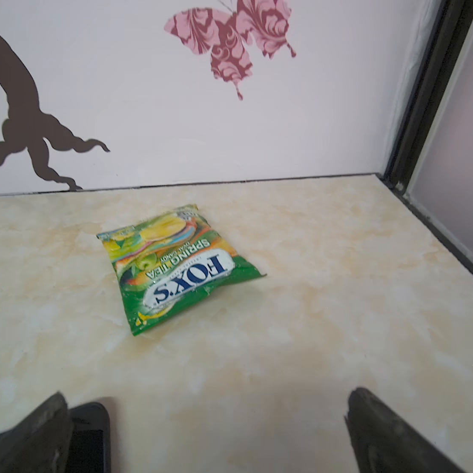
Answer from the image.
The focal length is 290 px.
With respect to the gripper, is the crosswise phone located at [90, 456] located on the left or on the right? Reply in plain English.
To bring the tool in line with the crosswise phone located at [90, 456], nudge it left.
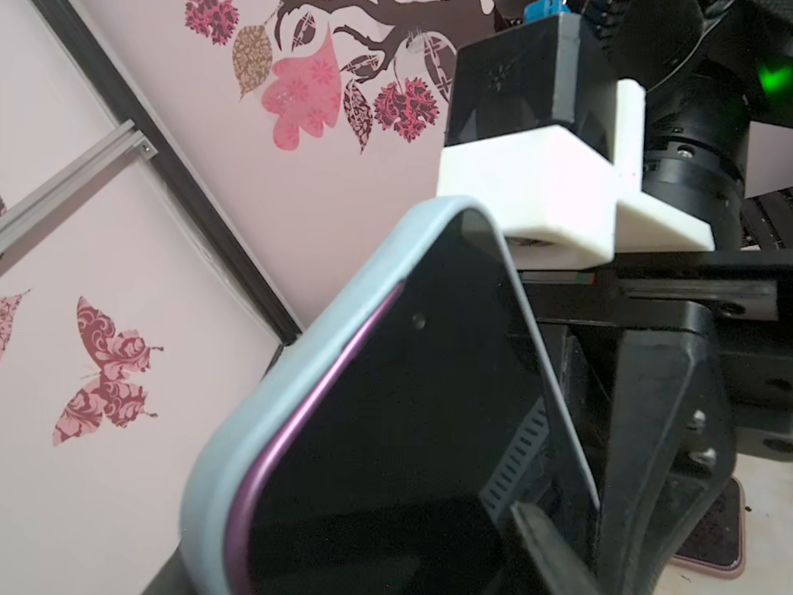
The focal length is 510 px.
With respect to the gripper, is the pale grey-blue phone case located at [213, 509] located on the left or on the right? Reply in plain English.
To bring the tool in line with the pale grey-blue phone case located at [213, 509], nudge it left.
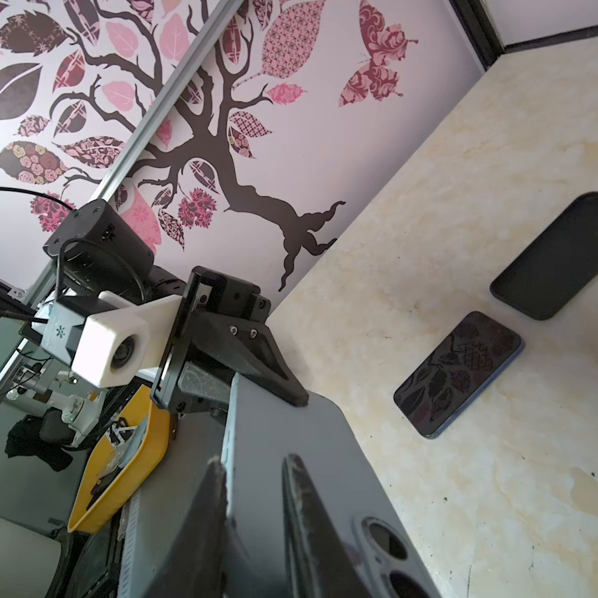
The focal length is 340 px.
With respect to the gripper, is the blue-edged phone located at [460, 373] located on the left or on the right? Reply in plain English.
To bring the tool in line with the blue-edged phone located at [460, 373], nudge it right.
